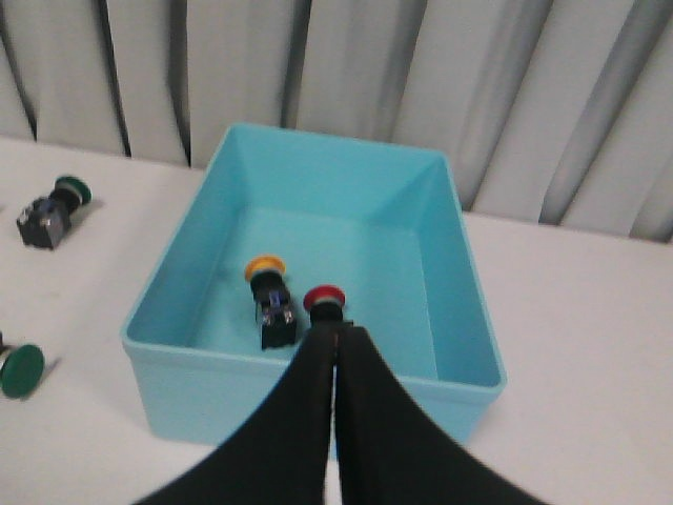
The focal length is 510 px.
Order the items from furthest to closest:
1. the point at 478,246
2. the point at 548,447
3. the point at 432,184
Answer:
the point at 478,246, the point at 432,184, the point at 548,447

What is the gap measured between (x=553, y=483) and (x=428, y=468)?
0.38 m

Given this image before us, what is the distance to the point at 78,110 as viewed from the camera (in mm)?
616

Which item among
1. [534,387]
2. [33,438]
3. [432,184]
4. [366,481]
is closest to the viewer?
[366,481]

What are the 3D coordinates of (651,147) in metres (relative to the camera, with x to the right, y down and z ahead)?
(0.341, -0.103, 0.571)

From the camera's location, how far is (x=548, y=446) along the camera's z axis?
1.327ft

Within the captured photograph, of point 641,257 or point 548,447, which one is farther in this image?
point 641,257

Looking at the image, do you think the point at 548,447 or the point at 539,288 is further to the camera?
the point at 539,288

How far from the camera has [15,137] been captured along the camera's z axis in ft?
2.15

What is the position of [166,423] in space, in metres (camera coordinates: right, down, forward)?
(-0.118, 0.124, 0.353)

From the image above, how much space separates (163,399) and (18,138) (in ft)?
1.61

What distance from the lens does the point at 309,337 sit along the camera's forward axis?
107mm

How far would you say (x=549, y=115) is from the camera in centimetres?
56.0

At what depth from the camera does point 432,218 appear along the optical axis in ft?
1.79

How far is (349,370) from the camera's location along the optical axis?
92 millimetres

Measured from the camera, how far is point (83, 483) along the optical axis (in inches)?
13.15

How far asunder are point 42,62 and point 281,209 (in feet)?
1.00

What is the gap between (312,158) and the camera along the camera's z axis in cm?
56.0

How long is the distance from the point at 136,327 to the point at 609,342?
437mm

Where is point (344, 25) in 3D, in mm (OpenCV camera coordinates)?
(4, -217, 520)

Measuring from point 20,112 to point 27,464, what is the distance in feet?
1.50

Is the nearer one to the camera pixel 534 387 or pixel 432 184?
pixel 534 387

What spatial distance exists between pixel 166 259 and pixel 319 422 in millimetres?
315
